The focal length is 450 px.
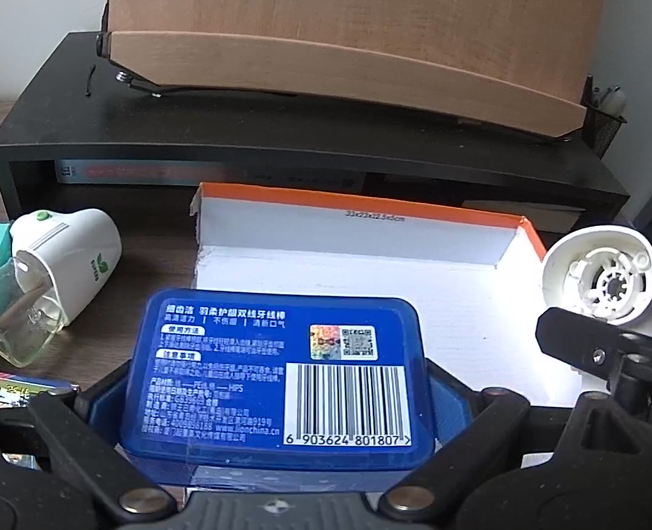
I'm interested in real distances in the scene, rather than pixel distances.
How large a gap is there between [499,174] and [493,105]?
66 mm

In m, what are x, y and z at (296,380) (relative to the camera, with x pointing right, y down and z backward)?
(-0.008, 0.032, -0.122)

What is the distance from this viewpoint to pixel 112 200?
30.0cm

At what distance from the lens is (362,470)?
0.109 metres

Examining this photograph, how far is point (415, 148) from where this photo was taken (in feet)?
0.944

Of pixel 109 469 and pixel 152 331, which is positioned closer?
pixel 109 469

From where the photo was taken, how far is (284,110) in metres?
0.281

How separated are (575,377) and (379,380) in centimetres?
19.3

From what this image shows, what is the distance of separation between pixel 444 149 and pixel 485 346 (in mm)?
135

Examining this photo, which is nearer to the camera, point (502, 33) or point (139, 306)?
point (139, 306)

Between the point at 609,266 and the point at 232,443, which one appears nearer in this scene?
the point at 232,443

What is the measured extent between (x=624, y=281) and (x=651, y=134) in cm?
66.2

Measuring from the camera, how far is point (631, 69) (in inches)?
19.53

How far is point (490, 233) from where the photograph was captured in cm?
31.5

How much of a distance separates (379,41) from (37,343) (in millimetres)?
290

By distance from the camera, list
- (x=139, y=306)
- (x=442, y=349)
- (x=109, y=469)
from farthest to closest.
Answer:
(x=442, y=349), (x=139, y=306), (x=109, y=469)

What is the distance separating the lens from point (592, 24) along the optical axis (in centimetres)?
31.1

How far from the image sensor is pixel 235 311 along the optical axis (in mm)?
134

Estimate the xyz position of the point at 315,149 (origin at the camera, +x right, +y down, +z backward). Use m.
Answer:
(-0.005, -0.067, -0.258)

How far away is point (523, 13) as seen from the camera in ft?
0.974

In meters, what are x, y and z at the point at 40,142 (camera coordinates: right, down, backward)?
(-0.159, -0.069, -0.210)

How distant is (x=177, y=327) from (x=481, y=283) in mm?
254

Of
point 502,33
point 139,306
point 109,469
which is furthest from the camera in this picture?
point 502,33
